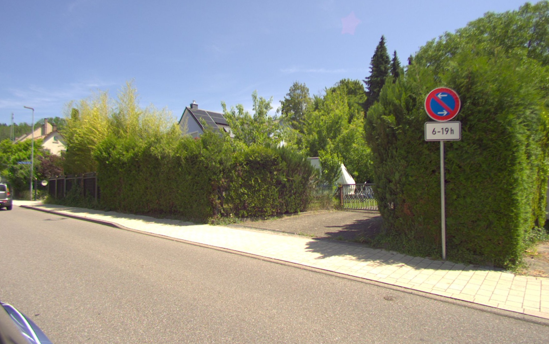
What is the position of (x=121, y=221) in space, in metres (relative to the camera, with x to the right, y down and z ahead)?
(-5.74, 1.81, 11.46)

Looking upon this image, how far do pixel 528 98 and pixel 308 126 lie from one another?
1829cm

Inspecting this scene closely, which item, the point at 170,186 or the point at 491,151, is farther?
the point at 170,186

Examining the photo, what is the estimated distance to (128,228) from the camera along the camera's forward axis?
32.9 ft

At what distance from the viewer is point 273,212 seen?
10842mm

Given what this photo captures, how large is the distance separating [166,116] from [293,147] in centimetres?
803

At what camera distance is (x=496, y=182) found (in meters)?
5.00

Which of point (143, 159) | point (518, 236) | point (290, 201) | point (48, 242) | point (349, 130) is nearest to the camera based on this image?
point (518, 236)

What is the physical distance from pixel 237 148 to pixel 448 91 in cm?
777

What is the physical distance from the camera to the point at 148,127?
18.0m

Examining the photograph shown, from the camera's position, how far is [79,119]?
65.3 feet

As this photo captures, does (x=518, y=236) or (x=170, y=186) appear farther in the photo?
(x=170, y=186)

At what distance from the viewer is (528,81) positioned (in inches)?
195

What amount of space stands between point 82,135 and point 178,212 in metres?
11.2

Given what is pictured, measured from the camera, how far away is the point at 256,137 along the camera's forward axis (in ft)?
39.2

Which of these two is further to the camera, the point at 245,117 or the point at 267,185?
the point at 245,117

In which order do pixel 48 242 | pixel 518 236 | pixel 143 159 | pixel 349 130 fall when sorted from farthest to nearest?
pixel 349 130
pixel 143 159
pixel 48 242
pixel 518 236

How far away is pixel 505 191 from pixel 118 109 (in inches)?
717

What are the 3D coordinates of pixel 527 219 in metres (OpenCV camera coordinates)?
(3.96, 0.72, 4.81)

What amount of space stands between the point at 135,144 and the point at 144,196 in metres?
2.78

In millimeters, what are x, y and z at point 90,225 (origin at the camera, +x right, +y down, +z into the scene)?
(-6702, 1898, 11158)

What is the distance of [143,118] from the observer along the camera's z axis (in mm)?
17572

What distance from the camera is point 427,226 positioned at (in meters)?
5.65
